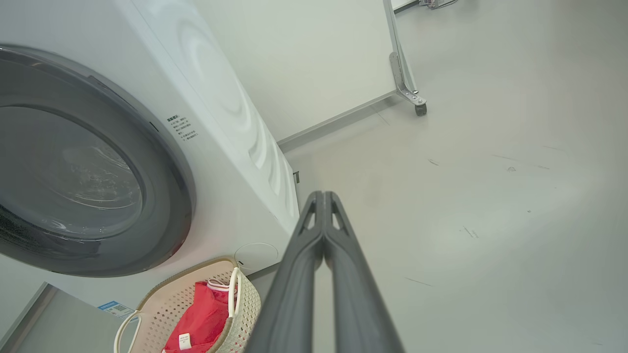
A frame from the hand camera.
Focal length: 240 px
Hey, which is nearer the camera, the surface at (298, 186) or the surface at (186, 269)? The surface at (186, 269) sits closer.
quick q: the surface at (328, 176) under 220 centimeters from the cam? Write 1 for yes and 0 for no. 1
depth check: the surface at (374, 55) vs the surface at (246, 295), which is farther The surface at (374, 55).
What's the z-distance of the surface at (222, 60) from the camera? Approximately 70.8 centimeters.
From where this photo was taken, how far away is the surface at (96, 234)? The camera is 52.3 centimeters from the surface at (96, 234).
